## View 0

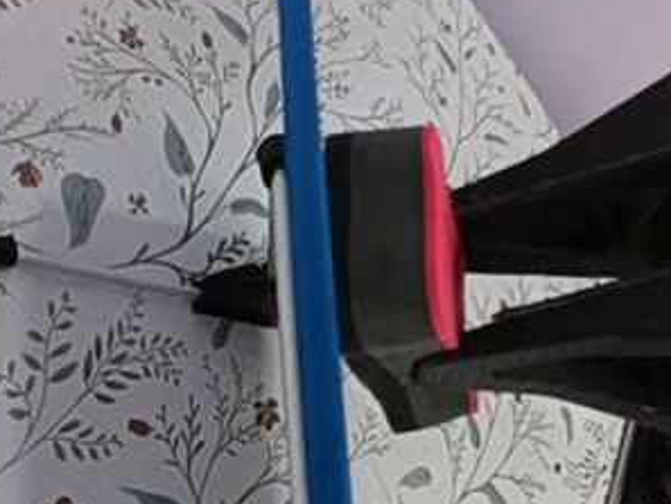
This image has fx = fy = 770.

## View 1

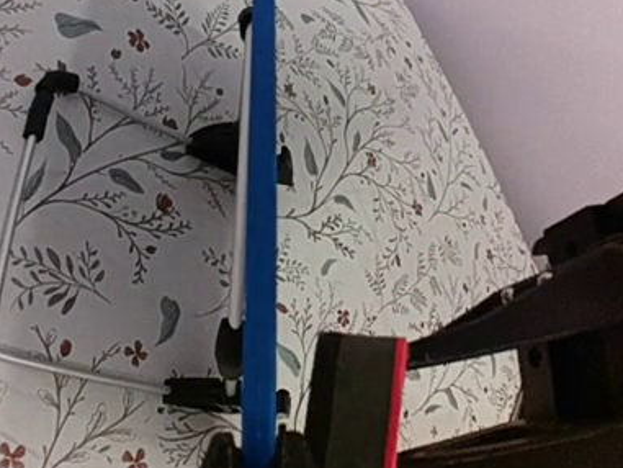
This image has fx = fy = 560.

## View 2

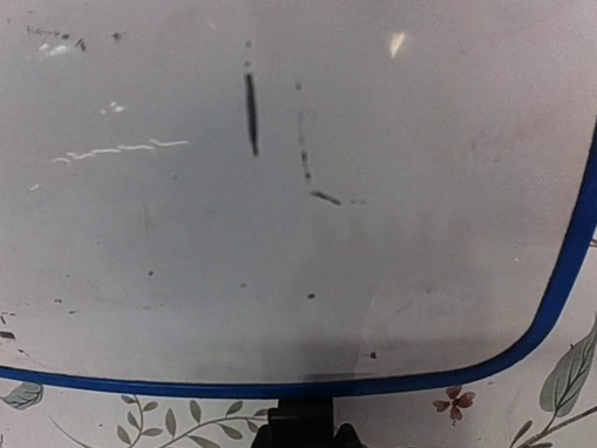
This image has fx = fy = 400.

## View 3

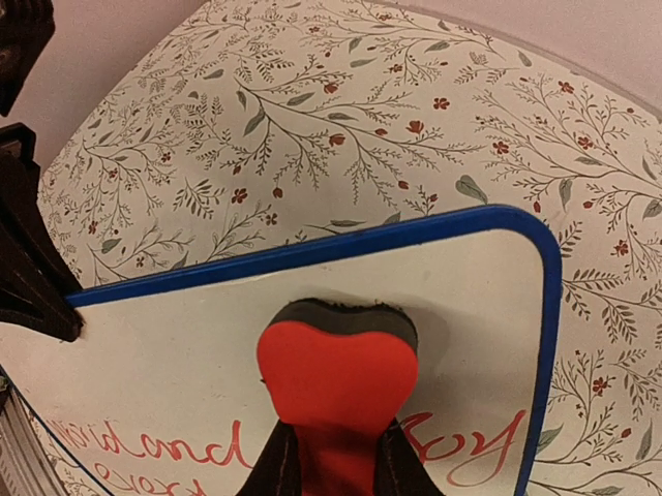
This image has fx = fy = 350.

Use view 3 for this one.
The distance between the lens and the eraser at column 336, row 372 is 3.0 inches.
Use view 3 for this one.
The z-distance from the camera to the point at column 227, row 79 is 15.6 inches.
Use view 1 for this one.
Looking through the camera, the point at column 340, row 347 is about 4.5 inches away.
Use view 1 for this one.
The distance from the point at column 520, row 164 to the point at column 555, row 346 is 25.2 inches.
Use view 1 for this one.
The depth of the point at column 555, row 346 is 6.9 inches.
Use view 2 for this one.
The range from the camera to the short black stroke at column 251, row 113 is 2.4 inches.
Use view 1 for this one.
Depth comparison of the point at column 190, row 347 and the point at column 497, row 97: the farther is the point at column 497, row 97.
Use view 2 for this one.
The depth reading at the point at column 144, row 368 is 4.1 inches.
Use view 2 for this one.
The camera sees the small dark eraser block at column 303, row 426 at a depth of 3.4 inches.
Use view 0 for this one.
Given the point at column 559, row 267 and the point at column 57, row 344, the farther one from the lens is the point at column 57, row 344.
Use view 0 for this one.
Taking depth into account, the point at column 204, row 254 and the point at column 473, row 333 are 8.1 inches apart.
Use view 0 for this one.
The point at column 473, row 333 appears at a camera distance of 5.4 inches.
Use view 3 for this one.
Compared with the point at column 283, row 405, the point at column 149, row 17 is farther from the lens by 16.1 inches.
